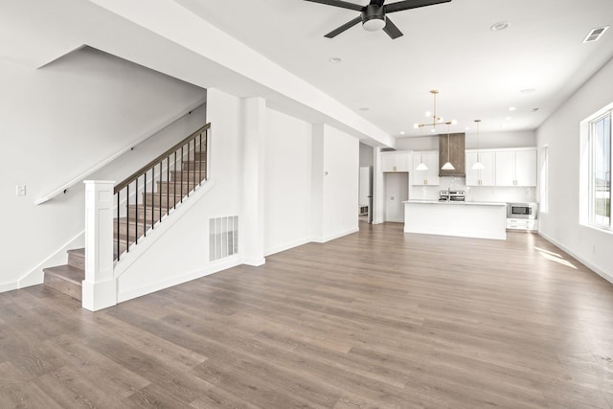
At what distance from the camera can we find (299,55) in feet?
14.5

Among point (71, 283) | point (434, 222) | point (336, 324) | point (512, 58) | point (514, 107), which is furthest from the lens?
point (434, 222)

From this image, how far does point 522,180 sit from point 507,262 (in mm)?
5491

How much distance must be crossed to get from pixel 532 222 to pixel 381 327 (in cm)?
913

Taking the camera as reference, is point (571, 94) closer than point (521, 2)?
No

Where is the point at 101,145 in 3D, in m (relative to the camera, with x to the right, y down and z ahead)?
(-3.12, -0.90, 4.72)

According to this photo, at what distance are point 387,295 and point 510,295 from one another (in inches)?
58.5

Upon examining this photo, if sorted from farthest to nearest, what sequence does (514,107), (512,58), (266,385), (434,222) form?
(434,222), (514,107), (512,58), (266,385)

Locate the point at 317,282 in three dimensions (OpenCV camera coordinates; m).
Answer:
(0.15, 1.07, 4.29)

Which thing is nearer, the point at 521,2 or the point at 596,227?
the point at 521,2

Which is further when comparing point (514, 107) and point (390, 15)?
point (514, 107)

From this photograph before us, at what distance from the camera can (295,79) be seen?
5.28m

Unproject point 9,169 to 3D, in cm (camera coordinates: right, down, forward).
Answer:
(-364, -43, 380)

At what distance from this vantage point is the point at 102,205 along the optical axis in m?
3.31

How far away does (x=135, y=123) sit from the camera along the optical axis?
5199 millimetres

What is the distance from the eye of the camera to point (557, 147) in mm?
7055

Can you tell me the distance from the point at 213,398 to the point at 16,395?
122cm

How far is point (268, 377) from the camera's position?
210 centimetres

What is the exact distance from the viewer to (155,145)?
5.61 m

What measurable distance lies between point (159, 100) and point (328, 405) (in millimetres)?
5554

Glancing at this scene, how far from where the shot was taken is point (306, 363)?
89.8 inches

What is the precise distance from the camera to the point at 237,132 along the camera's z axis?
17.0ft

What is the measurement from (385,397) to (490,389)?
0.69 meters
